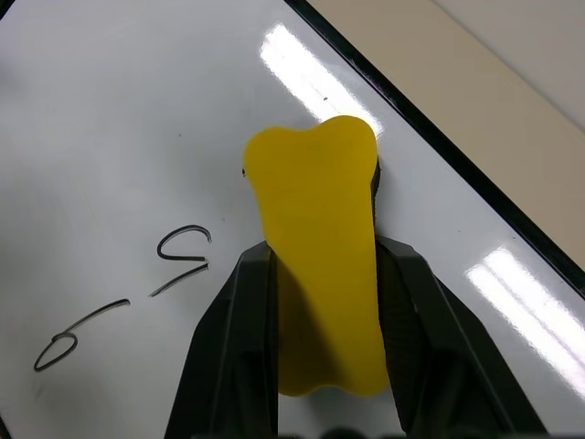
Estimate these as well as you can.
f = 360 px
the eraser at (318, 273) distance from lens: 8.8 centimetres
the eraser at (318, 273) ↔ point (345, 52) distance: 7.0 centimetres
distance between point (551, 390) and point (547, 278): 2.9 centimetres
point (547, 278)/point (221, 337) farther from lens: Point (547, 278)
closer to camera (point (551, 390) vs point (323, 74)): Point (551, 390)
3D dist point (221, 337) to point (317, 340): 3.0 centimetres
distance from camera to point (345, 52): 11.1 centimetres
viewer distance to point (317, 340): 8.7 centimetres
